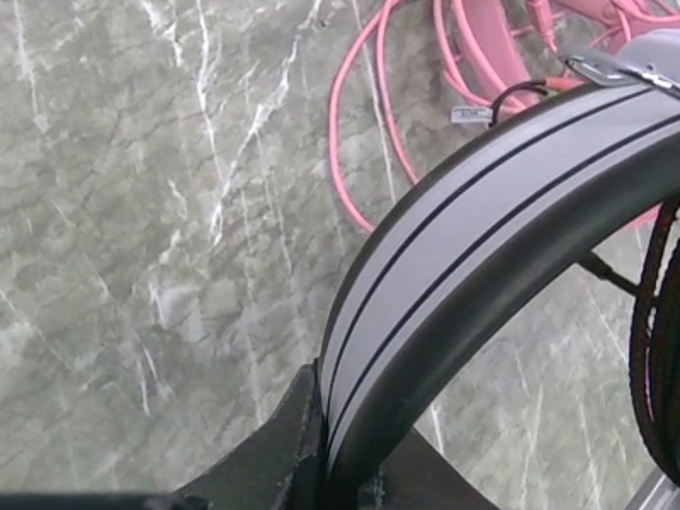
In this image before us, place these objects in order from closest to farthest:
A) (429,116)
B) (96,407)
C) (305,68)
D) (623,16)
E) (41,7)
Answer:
(96,407) < (41,7) < (305,68) < (429,116) < (623,16)

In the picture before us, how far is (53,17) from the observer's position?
0.316m

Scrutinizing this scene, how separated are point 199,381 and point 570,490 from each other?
265 millimetres

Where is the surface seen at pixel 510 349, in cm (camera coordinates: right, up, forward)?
(11.1, -6.1, 42.1)

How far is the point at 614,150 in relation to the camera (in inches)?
3.25

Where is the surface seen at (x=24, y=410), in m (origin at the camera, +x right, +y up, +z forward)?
(-0.131, -0.065, 0.280)

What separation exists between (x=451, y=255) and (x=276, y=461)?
0.119ft

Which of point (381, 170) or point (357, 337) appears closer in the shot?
point (357, 337)

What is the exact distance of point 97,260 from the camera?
306 mm

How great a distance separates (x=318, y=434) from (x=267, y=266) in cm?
24.9

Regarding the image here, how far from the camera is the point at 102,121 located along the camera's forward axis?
0.318 m

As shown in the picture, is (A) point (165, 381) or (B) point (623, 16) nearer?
(A) point (165, 381)

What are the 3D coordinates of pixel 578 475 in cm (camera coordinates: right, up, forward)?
(16.3, -15.0, 43.4)

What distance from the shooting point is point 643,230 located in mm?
513

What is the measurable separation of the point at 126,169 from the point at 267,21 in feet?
0.387

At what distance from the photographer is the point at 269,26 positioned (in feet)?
1.224

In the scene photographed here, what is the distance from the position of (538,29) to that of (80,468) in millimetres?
381

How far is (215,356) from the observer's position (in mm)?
324

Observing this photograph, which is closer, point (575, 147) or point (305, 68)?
point (575, 147)

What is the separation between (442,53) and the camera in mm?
405

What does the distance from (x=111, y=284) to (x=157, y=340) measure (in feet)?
0.107

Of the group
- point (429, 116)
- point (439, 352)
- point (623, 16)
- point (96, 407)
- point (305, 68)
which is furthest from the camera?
point (623, 16)

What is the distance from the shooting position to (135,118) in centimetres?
32.7
